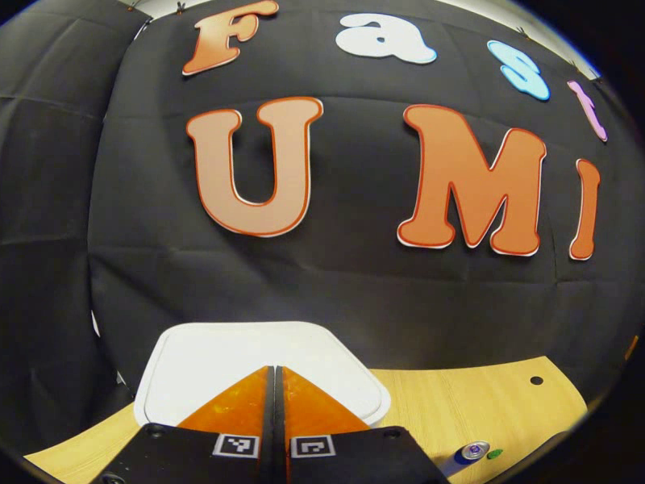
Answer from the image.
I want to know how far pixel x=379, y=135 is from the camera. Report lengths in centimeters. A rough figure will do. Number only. 49
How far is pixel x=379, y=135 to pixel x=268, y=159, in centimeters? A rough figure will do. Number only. 25
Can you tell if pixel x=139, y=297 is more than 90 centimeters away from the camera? No.
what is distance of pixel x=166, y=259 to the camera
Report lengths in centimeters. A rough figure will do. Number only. 59
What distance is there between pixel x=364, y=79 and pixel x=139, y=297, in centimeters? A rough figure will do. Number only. 89
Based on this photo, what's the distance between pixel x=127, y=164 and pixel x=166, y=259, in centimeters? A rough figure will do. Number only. 33
